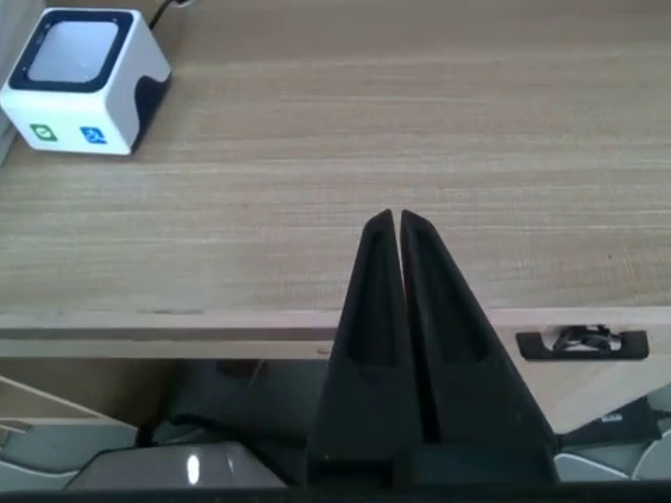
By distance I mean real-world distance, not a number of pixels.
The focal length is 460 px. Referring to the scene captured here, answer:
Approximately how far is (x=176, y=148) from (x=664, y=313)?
428 millimetres

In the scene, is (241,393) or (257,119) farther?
(241,393)

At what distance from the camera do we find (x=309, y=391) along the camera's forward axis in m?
0.976

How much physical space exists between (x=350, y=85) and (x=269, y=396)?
705 millimetres

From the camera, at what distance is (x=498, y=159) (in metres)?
0.410

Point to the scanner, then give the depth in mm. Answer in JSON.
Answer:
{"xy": [80, 80], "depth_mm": 395}

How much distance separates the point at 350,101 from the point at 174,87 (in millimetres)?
185

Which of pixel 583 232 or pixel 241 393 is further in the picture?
pixel 241 393

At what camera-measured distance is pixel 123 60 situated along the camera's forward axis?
0.393 m

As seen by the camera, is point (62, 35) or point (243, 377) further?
point (243, 377)

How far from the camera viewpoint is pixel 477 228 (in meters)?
0.371

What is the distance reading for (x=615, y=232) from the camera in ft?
1.193

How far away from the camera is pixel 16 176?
0.416m

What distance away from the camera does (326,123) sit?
17.48 inches

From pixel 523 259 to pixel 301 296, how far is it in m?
0.177

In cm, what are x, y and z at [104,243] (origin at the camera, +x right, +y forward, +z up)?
(-18.6, 37.4, 0.6)

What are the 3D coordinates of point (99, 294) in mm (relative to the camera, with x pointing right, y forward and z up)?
(-176, 349, -32)

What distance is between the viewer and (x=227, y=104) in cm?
46.3
